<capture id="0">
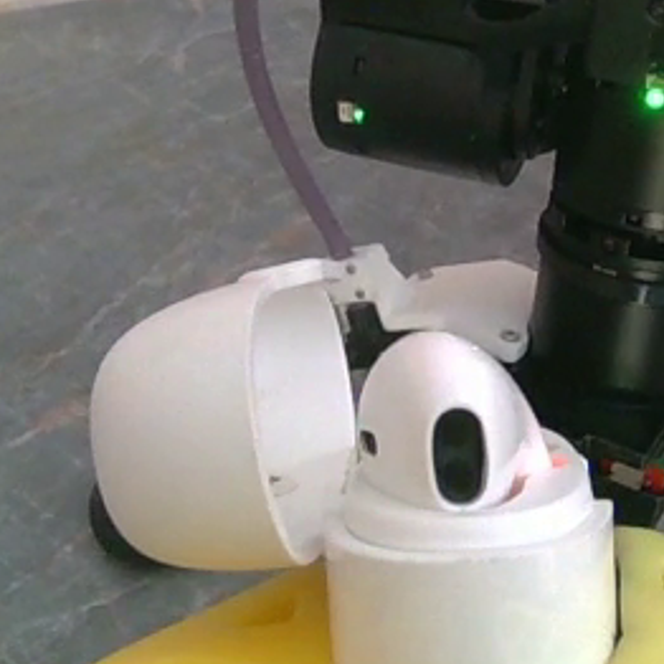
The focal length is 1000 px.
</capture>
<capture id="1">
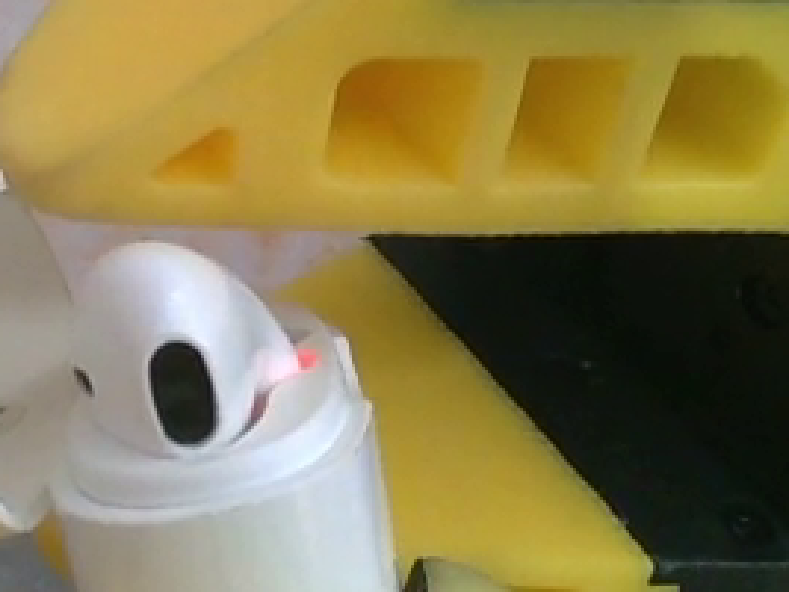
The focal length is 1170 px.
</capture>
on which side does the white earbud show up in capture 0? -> right
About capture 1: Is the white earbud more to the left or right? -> left
